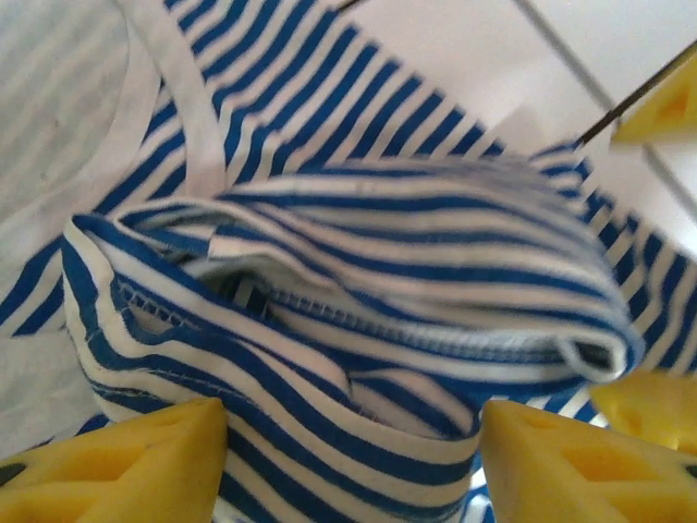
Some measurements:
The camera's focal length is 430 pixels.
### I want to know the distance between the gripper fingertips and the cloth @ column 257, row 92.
11.1 centimetres

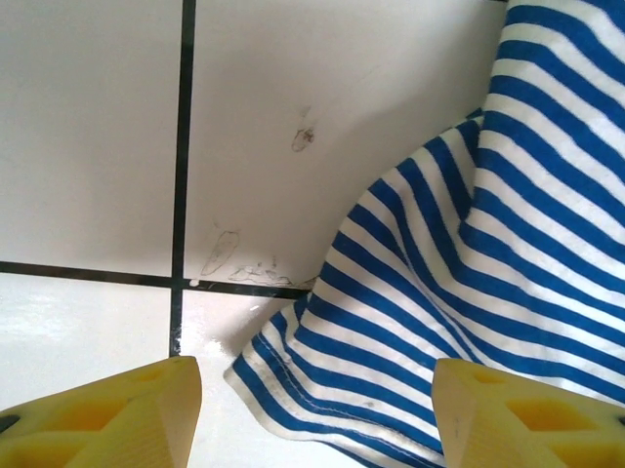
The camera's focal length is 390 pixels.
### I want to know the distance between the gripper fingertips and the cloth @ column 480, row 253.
6.3 centimetres

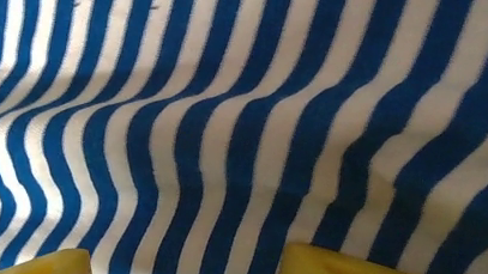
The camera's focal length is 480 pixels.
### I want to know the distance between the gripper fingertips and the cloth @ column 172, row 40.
4.7 centimetres

